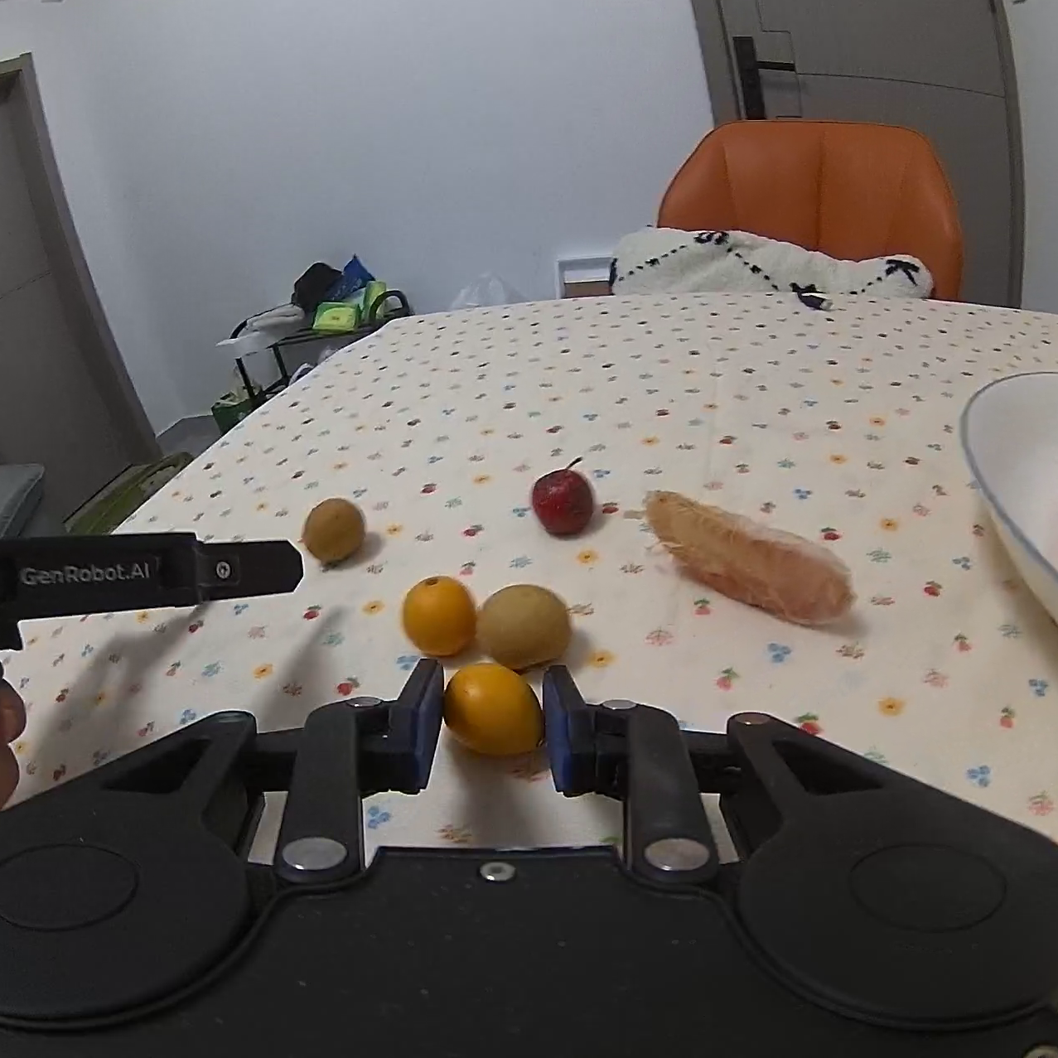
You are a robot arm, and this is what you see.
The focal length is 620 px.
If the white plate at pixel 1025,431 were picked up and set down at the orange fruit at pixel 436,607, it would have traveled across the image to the left.
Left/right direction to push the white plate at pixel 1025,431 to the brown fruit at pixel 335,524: left.
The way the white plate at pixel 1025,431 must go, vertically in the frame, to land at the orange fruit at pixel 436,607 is down.
